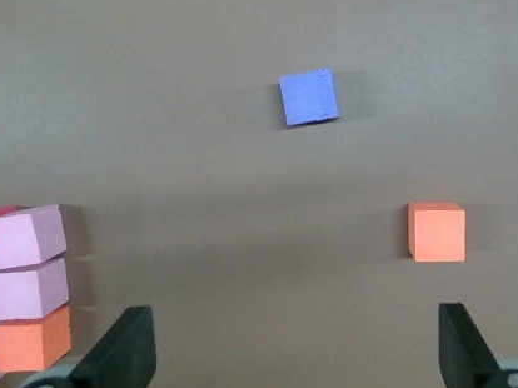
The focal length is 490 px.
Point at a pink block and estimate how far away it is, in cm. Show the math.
Location: (26, 237)
Endpoints: (21, 210), (31, 264)
Size in the image = sqrt((31 - 21)^2 + (264 - 210)^2) = 55 px
Real size: about 6.8 cm
Distance from the camera = focal length * real size / size in the image = 490 * 6.8 / 55 = 60.6 cm
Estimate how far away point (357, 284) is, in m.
0.638
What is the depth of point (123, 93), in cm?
63.9
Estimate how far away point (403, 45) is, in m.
0.625
